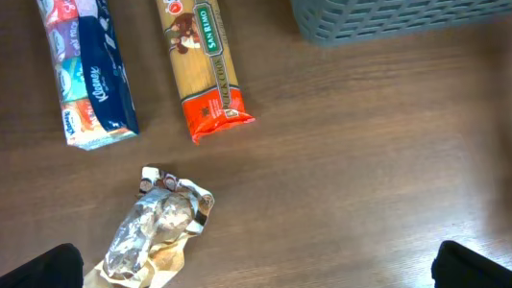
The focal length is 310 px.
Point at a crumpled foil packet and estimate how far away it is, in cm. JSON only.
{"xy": [152, 237], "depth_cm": 36.8}
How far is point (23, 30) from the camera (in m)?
0.444
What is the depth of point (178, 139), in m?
0.437
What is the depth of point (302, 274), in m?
0.422
